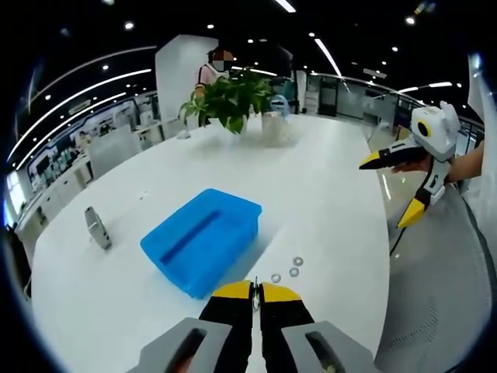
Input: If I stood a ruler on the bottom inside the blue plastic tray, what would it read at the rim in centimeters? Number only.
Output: 5
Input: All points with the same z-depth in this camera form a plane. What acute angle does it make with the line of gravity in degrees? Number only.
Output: 32
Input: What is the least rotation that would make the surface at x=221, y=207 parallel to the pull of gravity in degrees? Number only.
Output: 8
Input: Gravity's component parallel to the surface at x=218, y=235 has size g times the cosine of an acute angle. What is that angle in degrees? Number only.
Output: 89
